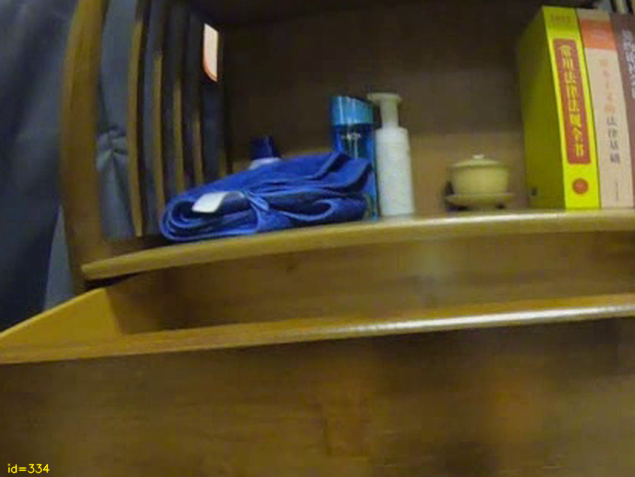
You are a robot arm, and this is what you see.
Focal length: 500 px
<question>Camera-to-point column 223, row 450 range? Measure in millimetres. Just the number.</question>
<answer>138</answer>
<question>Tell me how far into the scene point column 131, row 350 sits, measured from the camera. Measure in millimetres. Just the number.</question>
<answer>142</answer>
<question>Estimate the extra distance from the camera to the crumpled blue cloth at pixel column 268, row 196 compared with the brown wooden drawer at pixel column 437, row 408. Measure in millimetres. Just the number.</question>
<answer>309</answer>
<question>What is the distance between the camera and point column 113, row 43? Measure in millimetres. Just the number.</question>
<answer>1073</answer>
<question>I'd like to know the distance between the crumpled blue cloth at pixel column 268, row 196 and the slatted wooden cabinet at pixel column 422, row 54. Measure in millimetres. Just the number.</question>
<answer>383</answer>
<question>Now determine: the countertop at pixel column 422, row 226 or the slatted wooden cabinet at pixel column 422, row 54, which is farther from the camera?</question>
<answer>slatted wooden cabinet</answer>
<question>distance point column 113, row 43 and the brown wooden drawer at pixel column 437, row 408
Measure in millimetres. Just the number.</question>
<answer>1260</answer>
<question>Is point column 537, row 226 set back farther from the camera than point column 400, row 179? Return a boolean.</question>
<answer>False</answer>
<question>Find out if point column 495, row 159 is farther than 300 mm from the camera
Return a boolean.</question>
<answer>True</answer>
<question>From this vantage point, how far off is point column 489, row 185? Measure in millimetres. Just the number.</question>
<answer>567</answer>
